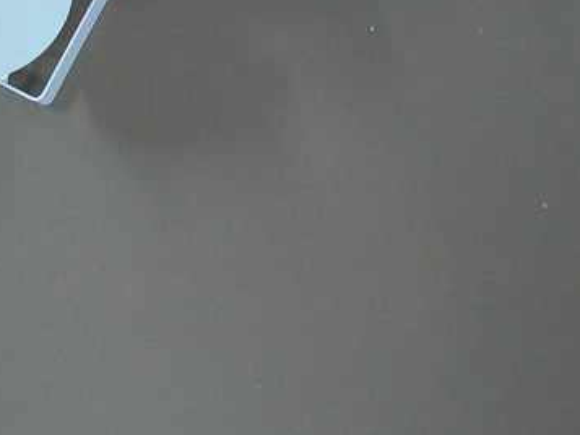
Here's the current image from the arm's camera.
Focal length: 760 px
The surface at (405, 353): more than 63 centimeters from the lens or not?
no
Compute the norm of the vector from the surface at (406, 198) to the surface at (457, 127). [cm]
about 5 centimeters
How far into the scene is the surface at (517, 309), counting from the camera? [cm]
about 41 centimeters
I'm checking: the surface at (457, 127) further than 80 centimeters from the camera?
no
Where along the depth axis is the surface at (351, 374), counting from the camera? [cm]
about 41 centimeters
